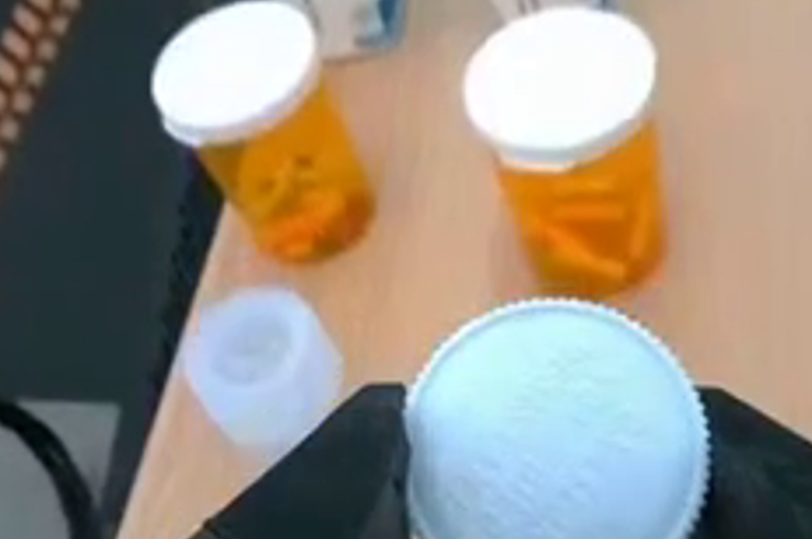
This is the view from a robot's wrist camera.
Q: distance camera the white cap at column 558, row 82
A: 25.9 centimeters or so.
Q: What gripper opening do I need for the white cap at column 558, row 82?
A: 4.4 centimeters, roughly.
